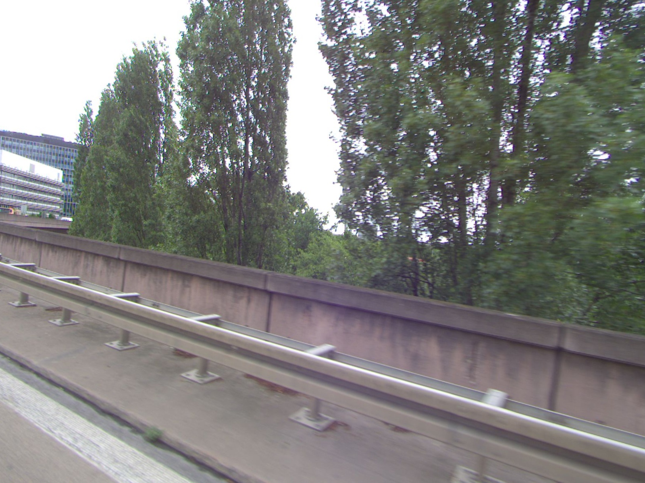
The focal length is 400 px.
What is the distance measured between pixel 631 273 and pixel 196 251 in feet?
45.1

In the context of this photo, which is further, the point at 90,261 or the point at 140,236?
the point at 140,236

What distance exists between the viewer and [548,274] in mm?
3860

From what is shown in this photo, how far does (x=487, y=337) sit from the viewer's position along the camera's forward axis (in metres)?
3.53

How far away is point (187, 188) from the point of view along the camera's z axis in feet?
46.5

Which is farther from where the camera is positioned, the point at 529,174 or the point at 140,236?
the point at 140,236

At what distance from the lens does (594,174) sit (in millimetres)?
3986

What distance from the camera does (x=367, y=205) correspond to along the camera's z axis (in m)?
7.34

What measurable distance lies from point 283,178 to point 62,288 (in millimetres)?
10869

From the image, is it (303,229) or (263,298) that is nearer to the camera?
(263,298)

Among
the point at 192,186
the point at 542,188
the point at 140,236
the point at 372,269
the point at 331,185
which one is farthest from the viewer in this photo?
the point at 140,236

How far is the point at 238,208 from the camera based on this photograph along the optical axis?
1453cm

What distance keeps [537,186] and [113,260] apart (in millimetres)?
6200

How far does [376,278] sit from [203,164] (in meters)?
9.76

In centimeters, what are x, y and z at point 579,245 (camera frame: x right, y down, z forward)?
(227, 3, 351)

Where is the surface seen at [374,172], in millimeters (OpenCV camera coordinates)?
(827, -1049, 6364)

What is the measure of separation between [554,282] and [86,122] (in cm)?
4704

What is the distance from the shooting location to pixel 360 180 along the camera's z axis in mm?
6592

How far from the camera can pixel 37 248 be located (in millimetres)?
8092

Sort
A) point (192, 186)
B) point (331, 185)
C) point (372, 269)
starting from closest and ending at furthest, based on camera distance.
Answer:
point (372, 269) → point (331, 185) → point (192, 186)

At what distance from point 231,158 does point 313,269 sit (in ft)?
47.5

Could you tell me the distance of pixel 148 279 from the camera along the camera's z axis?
236 inches

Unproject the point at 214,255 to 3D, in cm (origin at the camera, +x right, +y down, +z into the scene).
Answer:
(-448, 55, 1647)
